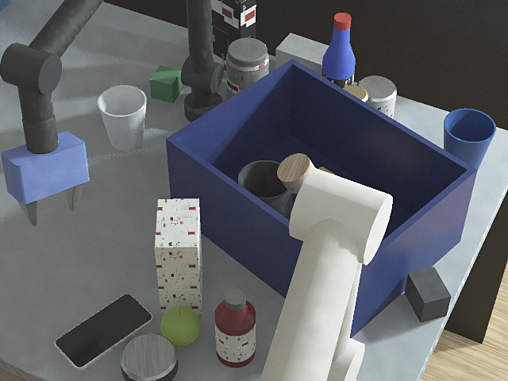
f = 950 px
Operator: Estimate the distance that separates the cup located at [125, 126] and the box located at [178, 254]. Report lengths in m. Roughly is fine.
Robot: About 0.4 m
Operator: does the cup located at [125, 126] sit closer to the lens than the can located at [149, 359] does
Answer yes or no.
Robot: No
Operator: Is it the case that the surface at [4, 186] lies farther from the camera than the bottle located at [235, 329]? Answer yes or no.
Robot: Yes
